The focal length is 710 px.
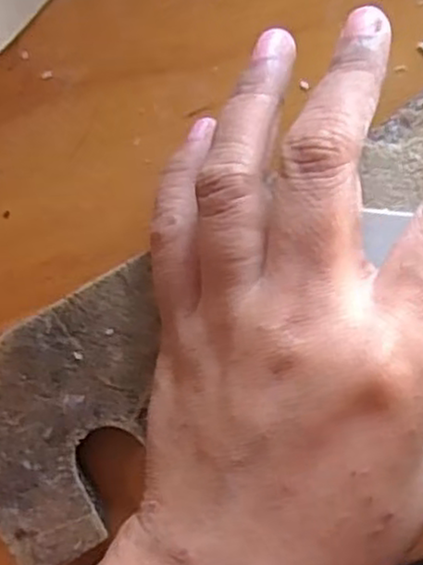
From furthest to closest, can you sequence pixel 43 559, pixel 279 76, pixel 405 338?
pixel 43 559
pixel 279 76
pixel 405 338

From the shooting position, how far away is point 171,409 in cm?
18.7

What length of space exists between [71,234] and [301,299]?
88 mm

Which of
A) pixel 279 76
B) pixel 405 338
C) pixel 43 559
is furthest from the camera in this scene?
pixel 43 559

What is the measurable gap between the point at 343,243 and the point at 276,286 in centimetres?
2.0

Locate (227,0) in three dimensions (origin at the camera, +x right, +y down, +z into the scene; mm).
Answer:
(5, -84, 222)

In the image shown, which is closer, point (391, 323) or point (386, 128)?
point (391, 323)

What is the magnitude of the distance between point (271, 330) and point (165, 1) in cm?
11.3

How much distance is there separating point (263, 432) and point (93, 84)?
0.397ft

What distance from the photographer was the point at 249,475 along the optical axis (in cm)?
16.7

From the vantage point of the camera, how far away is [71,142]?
0.224 metres

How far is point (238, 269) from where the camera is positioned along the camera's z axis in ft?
0.574

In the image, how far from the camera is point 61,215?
8.84 inches

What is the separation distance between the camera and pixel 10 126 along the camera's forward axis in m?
0.226

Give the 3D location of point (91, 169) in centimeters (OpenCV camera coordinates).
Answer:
(-3.7, -3.4, 22.5)

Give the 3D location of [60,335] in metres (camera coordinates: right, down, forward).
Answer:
(-0.044, 0.016, 0.209)

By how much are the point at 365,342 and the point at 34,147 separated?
12.3 centimetres

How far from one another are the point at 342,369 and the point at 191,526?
0.055m

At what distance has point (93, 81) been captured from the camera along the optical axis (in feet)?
0.736

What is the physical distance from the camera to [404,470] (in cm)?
16.3

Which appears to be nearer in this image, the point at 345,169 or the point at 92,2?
the point at 345,169

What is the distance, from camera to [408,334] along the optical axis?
16.0 centimetres
